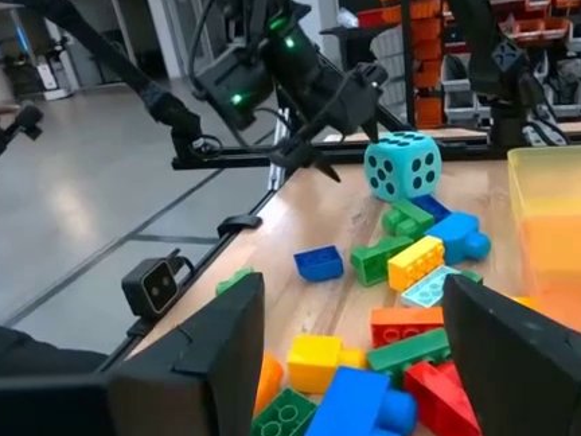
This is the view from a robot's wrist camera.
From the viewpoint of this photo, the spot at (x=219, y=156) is 883 mm away.
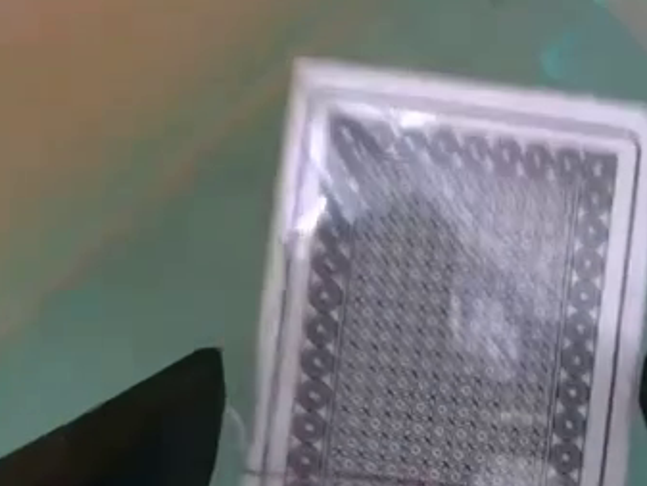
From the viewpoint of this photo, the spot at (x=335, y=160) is 109 mm away.
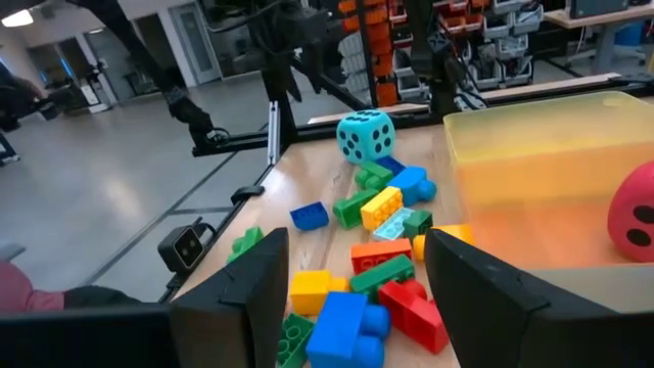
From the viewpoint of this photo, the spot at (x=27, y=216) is 3087 mm away.
